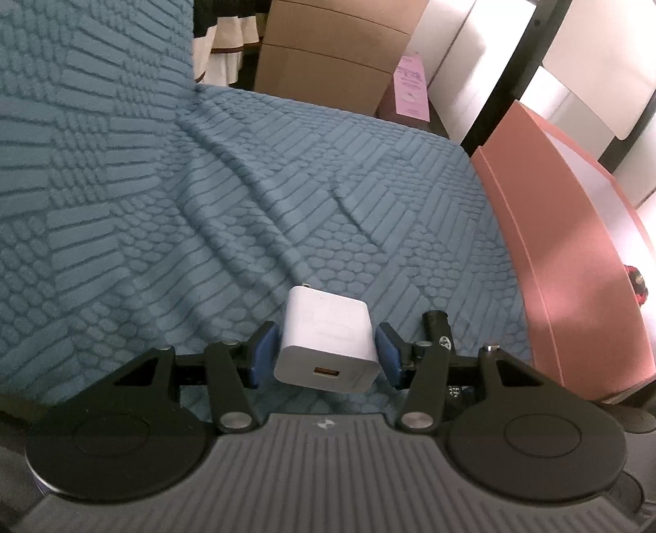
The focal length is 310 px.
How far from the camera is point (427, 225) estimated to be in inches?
11.14

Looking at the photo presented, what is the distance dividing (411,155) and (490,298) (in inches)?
7.33

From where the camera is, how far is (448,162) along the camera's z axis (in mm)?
355

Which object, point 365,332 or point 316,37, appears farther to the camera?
point 316,37

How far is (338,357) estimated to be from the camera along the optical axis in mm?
130

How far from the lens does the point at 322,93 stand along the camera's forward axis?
2.883 feet

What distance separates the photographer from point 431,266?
0.845 feet

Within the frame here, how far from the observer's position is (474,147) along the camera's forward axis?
0.389 meters

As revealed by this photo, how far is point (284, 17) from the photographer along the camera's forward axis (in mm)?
651

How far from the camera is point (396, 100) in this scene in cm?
102.4

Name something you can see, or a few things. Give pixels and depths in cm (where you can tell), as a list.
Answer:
- red-and-black figurine (638, 283)
- blue textured cover (254, 197): 24.8 cm
- white charger (327, 343): 13.3 cm

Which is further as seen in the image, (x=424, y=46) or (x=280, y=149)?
(x=424, y=46)

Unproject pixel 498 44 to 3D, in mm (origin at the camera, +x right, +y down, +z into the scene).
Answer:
(603, -744, 762)

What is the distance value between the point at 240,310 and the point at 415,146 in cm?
28.6

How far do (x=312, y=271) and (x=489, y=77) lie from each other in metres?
1.052

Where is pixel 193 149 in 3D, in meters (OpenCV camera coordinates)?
(-0.128, -0.102, 0.262)

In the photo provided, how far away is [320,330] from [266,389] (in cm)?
6.7

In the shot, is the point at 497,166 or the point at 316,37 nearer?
the point at 497,166
